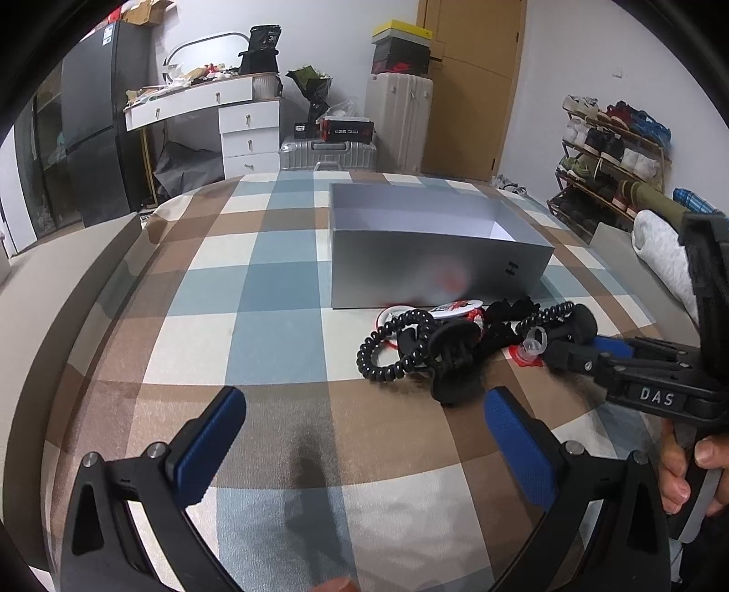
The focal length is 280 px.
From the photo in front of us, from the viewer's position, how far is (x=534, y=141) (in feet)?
5.084

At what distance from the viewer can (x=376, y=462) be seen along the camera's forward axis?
127mm

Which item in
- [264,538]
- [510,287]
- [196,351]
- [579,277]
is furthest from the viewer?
[579,277]

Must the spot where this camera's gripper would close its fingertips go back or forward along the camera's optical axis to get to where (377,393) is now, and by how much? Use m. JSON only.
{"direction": "forward", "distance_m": 0.028}

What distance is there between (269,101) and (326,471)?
1.596m

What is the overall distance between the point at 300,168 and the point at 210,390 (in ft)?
4.279

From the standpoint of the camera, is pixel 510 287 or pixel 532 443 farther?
pixel 510 287

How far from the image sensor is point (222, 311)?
7.58 inches

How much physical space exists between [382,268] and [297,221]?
0.556ft

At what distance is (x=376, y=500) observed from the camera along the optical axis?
0.112m

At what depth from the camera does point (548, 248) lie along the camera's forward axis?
190 mm

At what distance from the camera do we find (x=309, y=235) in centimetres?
28.4

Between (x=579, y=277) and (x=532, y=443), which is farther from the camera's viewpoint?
(x=579, y=277)

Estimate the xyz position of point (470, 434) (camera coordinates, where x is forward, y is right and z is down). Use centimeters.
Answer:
(14.1, 6.0, 7.0)

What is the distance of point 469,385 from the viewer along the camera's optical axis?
5.78 inches

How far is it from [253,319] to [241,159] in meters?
1.531

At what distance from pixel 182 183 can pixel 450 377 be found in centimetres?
180.4

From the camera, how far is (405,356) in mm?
144

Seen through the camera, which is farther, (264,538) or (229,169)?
(229,169)

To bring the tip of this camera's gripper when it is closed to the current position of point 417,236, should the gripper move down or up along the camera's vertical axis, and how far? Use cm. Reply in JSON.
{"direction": "up", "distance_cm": 8.2}

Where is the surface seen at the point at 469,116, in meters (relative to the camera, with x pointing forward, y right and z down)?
(1.696, 0.818, -1.526)

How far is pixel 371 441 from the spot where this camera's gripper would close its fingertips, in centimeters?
3.4

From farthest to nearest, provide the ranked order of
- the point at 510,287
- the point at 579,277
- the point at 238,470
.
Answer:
the point at 579,277 → the point at 510,287 → the point at 238,470

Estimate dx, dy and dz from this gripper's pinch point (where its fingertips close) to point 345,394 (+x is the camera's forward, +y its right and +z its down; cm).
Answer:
(2.5, -1.1, 1.3)

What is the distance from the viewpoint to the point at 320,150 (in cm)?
115.3

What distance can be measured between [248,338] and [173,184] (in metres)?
1.710

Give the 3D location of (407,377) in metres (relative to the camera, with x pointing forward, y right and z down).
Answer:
(0.168, 0.026, 0.041)
